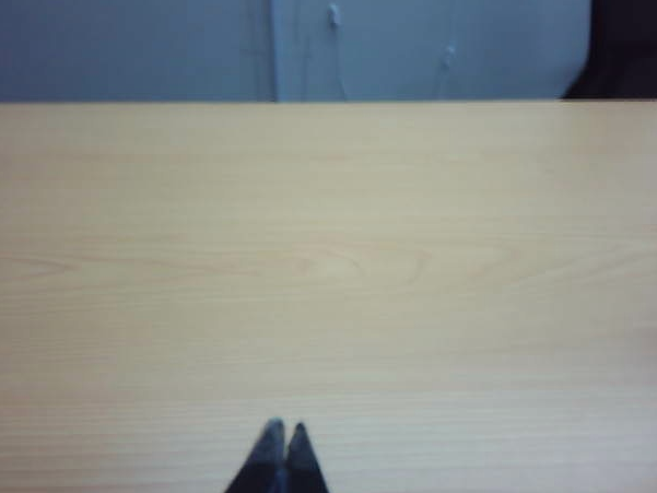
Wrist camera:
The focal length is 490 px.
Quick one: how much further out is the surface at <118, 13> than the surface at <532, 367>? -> around 105.5 centimeters
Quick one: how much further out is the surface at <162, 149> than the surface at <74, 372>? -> around 28.2 centimeters
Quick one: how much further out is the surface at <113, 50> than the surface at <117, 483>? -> around 116.2 centimeters
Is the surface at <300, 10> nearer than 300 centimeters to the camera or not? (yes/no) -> yes
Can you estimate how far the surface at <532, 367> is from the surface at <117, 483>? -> around 23.5 centimeters
